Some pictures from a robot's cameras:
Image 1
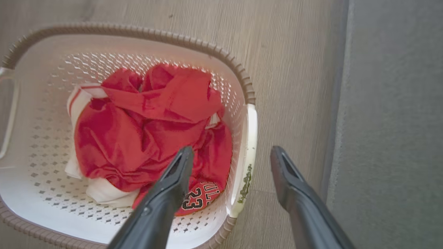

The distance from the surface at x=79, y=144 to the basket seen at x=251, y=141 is 24 cm.
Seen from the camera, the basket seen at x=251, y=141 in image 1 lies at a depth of 19 cm.
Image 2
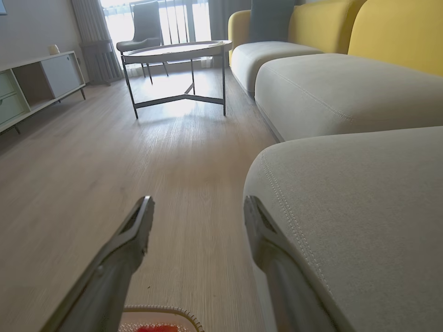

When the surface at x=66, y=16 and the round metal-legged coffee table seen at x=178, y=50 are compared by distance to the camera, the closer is the round metal-legged coffee table seen at x=178, y=50.
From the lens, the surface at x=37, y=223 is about 84 cm away.
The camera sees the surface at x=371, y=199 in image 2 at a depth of 34 cm.
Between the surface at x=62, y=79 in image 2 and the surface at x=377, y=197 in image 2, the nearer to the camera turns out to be the surface at x=377, y=197 in image 2.
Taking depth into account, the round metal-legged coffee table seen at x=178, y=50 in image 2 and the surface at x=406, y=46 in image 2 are 129 cm apart.
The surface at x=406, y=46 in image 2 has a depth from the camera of 113 cm.
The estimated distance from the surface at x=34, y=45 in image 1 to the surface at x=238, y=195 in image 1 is 29 cm.
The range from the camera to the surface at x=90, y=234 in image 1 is 25 cm.
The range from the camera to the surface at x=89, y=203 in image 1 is 28 cm.
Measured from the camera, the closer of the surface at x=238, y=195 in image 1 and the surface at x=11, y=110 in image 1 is the surface at x=238, y=195 in image 1.
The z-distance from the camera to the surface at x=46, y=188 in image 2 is 105 cm.
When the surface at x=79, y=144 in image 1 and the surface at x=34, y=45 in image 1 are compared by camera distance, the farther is the surface at x=79, y=144 in image 1.
